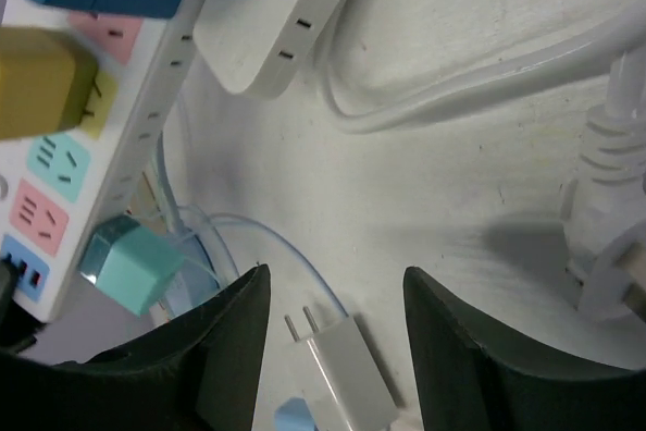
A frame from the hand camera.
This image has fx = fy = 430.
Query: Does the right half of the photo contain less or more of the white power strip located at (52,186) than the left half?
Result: less
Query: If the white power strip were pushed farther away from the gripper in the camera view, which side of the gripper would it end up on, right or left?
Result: left
